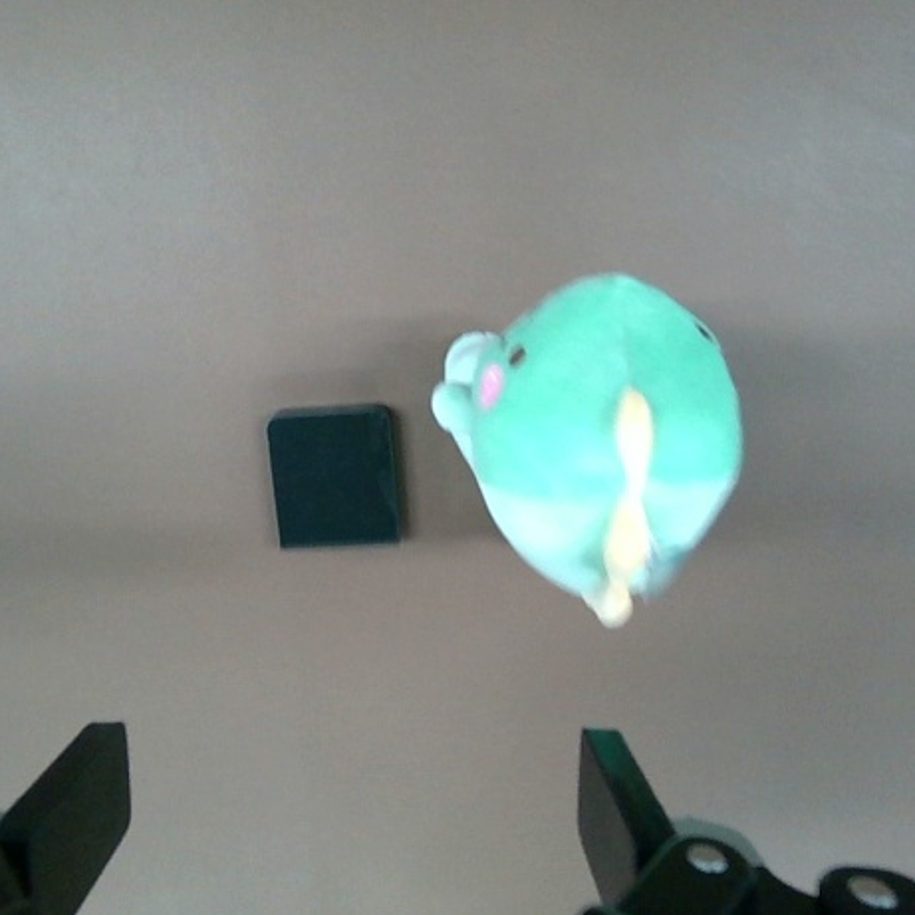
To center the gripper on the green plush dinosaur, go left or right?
right
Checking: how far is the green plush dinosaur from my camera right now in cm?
26.6 cm
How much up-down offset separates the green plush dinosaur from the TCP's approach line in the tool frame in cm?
up by 6.3 cm
